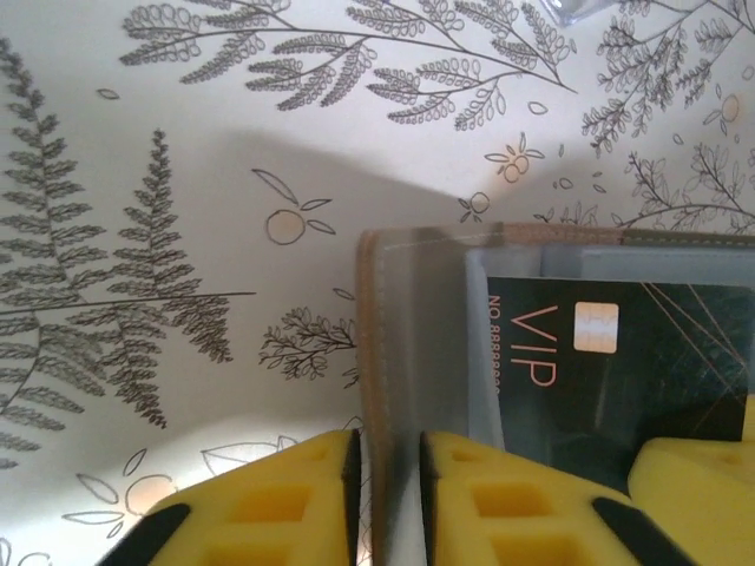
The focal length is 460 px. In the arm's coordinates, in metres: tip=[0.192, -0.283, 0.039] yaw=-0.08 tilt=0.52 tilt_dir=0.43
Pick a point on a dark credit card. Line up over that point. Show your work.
Dark credit card: at (612, 353)
Spot straight below the gripper: (343, 400)
Offset right in the image ~ 0.049 m
Offset up in the image ~ 0.017 m
Image right, in the arm's axes = (cos(yaw), sin(yaw)) = (cos(-0.08), sin(-0.08)) = (0.997, -0.080)
Image up, in the arm's axes = (-sin(yaw), cos(yaw)) = (0.080, 0.997)
Move = offset right * image right + offset up * image up = 0.049 * (0.997, -0.080) + 0.017 * (0.080, 0.997) = (0.050, 0.013) m
New position = tip + move = (0.192, -0.283) + (0.050, 0.013) = (0.242, -0.270) m
Length of the move = sqrt(0.050**2 + 0.013**2) = 0.052 m
Lined up already (within 0.02 m)? 0.052 >= 0.02, so no
